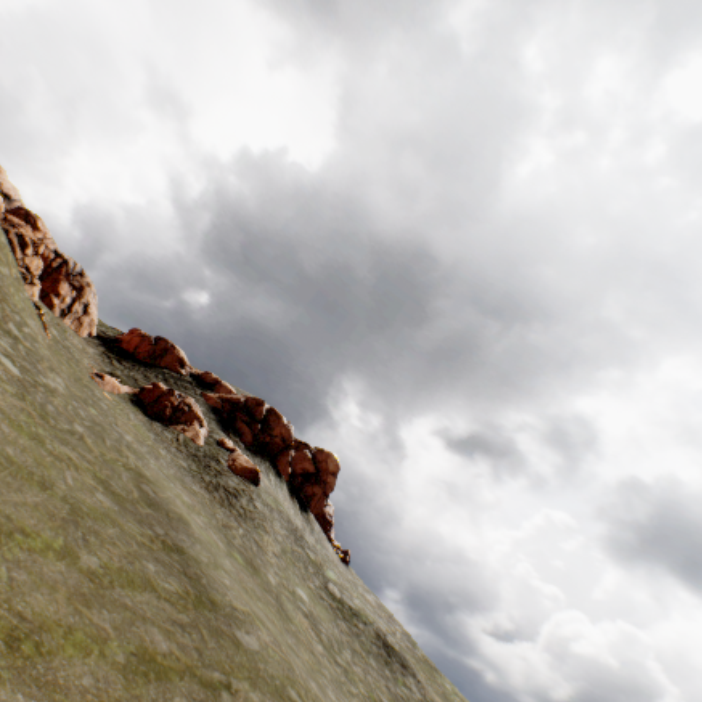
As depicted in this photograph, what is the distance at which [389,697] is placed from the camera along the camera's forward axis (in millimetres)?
28813

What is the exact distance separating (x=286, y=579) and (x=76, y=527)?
18.4 metres

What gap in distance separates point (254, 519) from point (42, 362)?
54.8ft

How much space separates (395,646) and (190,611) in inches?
965

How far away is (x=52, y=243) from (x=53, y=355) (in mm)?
19057

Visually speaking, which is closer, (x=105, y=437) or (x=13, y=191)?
(x=105, y=437)

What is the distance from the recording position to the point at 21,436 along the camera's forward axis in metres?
16.8

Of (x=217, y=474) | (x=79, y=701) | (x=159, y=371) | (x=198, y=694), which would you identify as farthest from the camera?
(x=159, y=371)

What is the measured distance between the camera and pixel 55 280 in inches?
1658

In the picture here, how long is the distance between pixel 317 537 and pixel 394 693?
2267 cm

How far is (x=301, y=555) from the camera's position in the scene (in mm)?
36241

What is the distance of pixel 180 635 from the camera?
14.3 metres

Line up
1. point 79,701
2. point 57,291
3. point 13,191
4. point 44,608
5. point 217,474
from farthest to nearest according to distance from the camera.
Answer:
point 13,191
point 57,291
point 217,474
point 44,608
point 79,701

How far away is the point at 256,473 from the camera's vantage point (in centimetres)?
3870

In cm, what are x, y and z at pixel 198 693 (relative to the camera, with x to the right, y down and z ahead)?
(-387, 852, 1259)

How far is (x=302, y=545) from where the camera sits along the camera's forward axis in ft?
125

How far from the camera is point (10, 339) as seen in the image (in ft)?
78.4

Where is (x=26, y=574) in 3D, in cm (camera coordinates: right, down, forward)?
(-733, 501, 1102)

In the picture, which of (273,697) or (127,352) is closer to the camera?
(273,697)

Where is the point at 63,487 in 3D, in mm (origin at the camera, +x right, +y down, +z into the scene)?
(-9559, 4509, 16281)

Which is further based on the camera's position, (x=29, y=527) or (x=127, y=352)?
(x=127, y=352)

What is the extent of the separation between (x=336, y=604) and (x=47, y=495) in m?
24.5

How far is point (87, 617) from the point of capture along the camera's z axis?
11.7m
